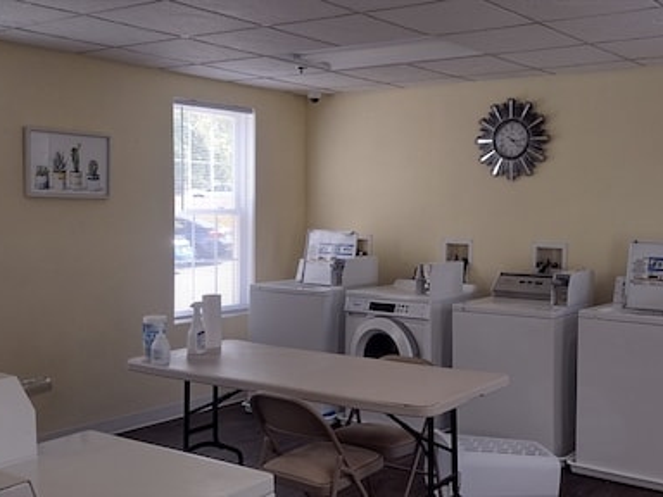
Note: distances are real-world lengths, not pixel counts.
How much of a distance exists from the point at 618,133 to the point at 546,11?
1.74 meters

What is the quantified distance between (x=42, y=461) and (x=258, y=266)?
4.10m

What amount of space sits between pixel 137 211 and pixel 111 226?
22cm

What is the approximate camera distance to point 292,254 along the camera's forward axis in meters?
6.80

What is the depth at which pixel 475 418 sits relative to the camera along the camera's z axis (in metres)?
5.01

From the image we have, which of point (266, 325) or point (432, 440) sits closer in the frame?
point (432, 440)

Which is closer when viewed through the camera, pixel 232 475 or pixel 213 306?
pixel 232 475

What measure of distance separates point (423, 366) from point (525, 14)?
1.66 metres

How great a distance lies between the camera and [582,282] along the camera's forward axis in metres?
5.07

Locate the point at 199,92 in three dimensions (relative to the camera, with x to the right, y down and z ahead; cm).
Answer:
(-90, -108, 599)

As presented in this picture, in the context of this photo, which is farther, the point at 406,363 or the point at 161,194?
the point at 161,194

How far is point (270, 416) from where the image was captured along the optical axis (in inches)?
132

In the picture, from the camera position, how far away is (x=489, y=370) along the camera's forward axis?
4.94m

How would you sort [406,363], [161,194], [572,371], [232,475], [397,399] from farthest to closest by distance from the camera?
1. [161,194]
2. [572,371]
3. [406,363]
4. [397,399]
5. [232,475]

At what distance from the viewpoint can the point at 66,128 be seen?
17.2ft

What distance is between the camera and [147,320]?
13.4 feet

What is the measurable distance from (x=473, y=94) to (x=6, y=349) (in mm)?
3359

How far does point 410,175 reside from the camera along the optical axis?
6247 millimetres

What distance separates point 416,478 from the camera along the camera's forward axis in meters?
4.58

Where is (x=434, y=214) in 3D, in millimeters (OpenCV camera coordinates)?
(745, -244, 6120)

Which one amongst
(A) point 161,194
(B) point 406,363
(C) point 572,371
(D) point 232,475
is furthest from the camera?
(A) point 161,194

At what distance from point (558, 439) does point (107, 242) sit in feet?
9.92

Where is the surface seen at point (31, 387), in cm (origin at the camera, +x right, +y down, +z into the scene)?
(-83, 39, 247)
